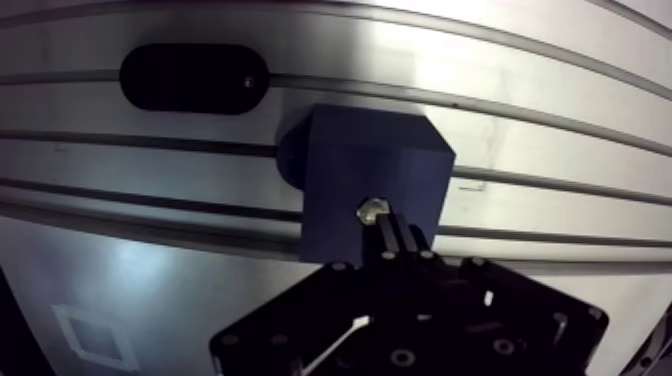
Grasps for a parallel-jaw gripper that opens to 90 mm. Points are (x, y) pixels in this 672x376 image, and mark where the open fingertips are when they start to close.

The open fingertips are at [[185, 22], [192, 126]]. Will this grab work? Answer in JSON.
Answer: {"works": true}

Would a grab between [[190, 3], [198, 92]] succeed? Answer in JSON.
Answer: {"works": false, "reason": "finger_hits_object"}

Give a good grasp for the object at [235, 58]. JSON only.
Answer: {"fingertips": [[192, 125], [193, 26]]}

